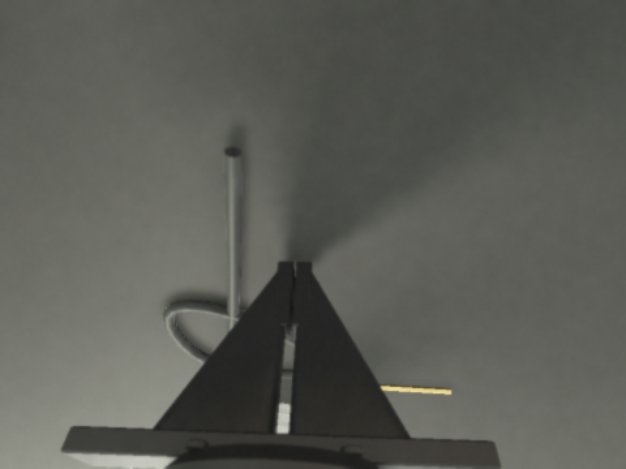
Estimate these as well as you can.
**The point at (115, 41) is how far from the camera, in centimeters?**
around 8.3cm

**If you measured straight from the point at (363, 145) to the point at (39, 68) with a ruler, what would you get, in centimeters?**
around 8.2cm

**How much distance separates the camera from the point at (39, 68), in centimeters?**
around 8.8cm

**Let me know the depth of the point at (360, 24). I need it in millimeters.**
around 79mm

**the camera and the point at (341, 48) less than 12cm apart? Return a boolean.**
true

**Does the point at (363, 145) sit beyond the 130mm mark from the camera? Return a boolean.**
false

